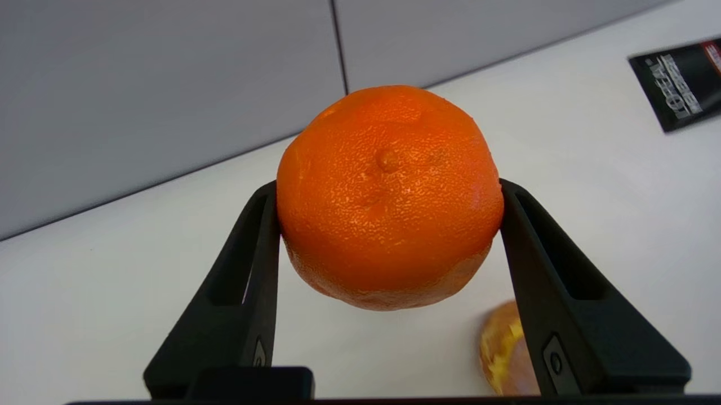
**How far should the jaws open to grab the orange @ x=391, y=198? [millimeters]**
62mm

**From the camera, how far is the orange @ x=391, y=198? [millimeters]**
86mm

